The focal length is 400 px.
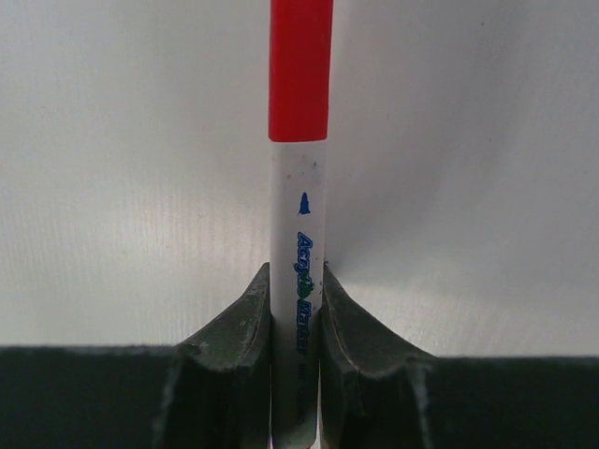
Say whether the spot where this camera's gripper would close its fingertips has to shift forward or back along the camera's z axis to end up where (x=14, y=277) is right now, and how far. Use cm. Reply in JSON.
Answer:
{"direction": "forward", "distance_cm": 4.8}

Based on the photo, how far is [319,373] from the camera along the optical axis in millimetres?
102

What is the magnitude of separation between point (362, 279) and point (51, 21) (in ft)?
0.462

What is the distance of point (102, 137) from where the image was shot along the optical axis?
0.151 meters

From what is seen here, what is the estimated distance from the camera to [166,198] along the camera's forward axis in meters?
0.156

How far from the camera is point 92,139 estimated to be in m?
0.153

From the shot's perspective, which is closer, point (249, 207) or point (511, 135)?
point (511, 135)

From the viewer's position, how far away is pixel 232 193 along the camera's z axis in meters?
0.147

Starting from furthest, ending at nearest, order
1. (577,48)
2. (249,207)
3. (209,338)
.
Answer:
(249,207)
(577,48)
(209,338)

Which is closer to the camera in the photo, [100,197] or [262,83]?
[262,83]

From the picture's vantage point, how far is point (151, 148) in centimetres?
14.8

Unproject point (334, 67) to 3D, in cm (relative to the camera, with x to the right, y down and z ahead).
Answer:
(1.0, -4.7, 12.1)

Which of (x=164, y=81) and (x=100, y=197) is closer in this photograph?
(x=164, y=81)

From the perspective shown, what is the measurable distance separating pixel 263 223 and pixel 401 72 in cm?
6.9

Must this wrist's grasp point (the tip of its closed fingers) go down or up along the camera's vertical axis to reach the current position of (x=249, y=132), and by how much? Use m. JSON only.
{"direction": "up", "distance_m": 0.048}

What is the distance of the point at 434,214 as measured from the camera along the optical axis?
132 millimetres

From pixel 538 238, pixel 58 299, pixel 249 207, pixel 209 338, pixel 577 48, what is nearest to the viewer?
pixel 209 338

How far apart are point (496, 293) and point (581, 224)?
34 millimetres

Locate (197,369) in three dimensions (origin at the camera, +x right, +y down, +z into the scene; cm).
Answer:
(-1.0, 1.4, 4.0)

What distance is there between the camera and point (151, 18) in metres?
0.128

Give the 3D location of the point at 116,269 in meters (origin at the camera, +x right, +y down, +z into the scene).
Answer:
(-0.081, 0.020, 0.178)

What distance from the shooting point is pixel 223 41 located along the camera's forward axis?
0.126 metres

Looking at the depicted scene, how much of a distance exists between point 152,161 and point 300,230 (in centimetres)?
8.6

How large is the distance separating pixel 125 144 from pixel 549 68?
5.48 inches

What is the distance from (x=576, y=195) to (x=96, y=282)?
7.50 inches

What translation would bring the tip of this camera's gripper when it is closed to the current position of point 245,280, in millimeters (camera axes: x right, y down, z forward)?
(-21, 5, 13)

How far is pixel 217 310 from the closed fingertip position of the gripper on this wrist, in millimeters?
46
